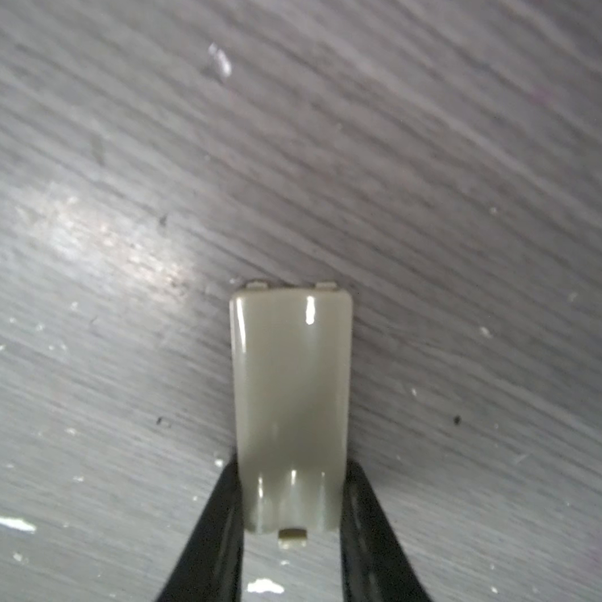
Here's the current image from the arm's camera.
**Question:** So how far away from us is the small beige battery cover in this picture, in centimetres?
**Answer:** 7.5 cm

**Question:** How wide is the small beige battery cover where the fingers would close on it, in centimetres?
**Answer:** 2.4 cm

